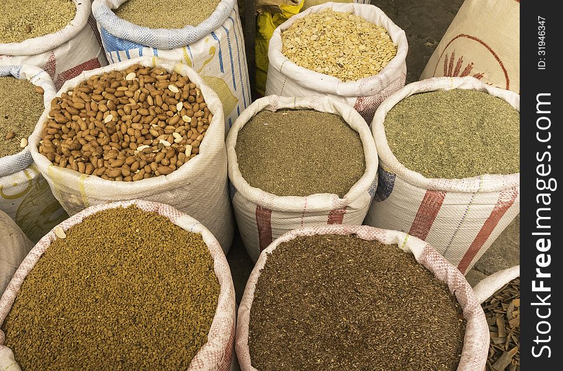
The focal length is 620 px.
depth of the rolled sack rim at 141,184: 54.1in
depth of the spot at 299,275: 53.6in
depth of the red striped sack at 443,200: 60.9in
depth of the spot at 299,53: 70.6in
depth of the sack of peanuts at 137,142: 57.0in
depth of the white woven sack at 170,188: 55.6in
